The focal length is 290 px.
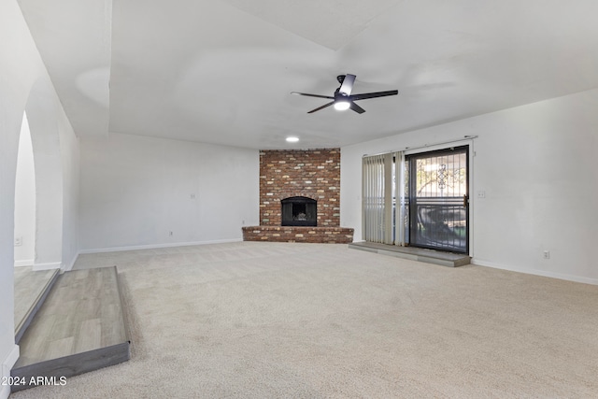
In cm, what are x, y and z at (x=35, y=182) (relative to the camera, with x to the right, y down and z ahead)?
(-345, -22, 380)

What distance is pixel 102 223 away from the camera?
590 centimetres

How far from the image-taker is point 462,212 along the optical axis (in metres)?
5.18

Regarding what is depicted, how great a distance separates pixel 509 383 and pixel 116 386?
2.20m

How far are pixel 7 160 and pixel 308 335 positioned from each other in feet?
7.19

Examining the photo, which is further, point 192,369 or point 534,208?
point 534,208

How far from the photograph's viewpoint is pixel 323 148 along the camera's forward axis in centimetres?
773

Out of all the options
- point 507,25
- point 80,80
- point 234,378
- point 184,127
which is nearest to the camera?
point 234,378

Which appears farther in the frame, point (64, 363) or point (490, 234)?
point (490, 234)

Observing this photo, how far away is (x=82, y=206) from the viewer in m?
5.72

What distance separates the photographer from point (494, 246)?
468cm

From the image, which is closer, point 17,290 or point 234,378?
point 234,378

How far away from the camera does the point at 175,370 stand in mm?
1756

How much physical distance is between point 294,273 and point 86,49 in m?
3.36

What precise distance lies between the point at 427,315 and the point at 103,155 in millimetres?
6431

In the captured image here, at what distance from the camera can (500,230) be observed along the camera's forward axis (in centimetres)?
462

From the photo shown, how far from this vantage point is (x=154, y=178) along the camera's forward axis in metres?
6.49

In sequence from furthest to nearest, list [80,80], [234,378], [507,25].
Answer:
[80,80] > [507,25] > [234,378]

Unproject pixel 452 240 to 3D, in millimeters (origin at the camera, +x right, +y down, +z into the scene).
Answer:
(2832, 757, 5355)

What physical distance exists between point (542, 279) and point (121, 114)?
670cm

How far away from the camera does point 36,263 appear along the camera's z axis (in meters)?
3.53

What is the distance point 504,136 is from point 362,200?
125 inches

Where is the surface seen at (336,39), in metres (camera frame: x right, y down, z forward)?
(0.27, -1.12, 2.04)
